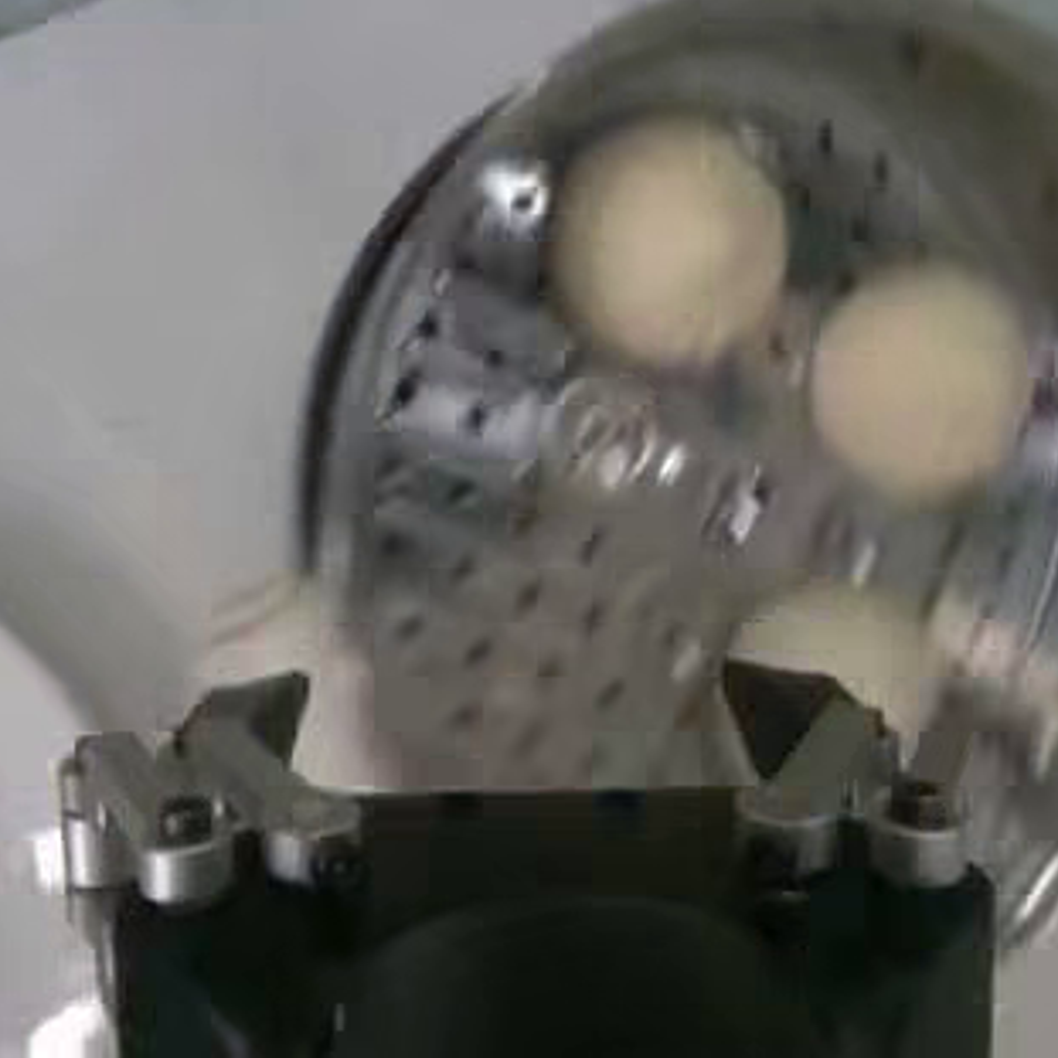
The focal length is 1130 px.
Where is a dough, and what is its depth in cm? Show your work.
Position in the image: (668, 233)
Edge pixels: (670, 120), (670, 365)
Apparent size = 365 - 120 = 245 px
True size: about 7.4 cm
Depth = focal length * true size / apparent size = 1130 * 7.4 / 245 = 34.1 cm
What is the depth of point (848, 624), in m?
0.370
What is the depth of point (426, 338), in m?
0.355
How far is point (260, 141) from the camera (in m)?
0.484
